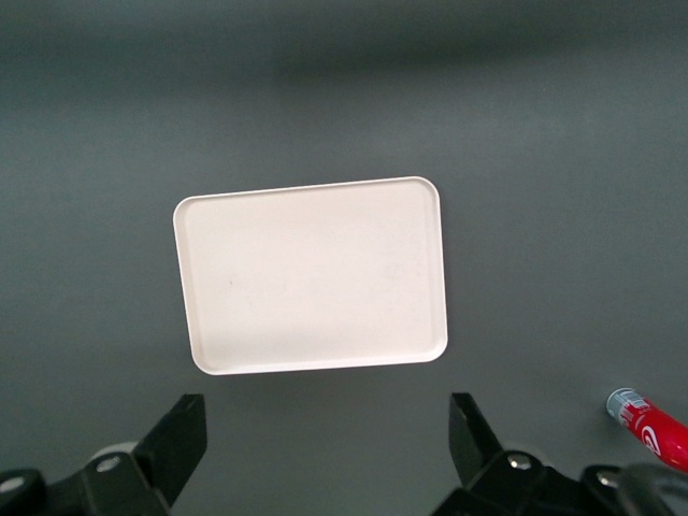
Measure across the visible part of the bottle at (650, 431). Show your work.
Physical span: about 5.0 cm
Edges: (642, 442), (665, 412)
Span in the image = sqrt((665 - 642)^2 + (442 - 412)^2) = 38 px
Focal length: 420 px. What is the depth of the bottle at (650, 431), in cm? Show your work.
Depth = focal length * physical span / span in the image = 420 * 5.0 / 38 = 55.3 cm
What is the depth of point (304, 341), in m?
0.62
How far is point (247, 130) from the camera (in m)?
0.58
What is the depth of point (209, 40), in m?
0.57
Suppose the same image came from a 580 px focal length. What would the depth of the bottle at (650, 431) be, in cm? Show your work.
Depth = focal length * physical span / span in the image = 580 * 5.0 / 38 = 76.3 cm
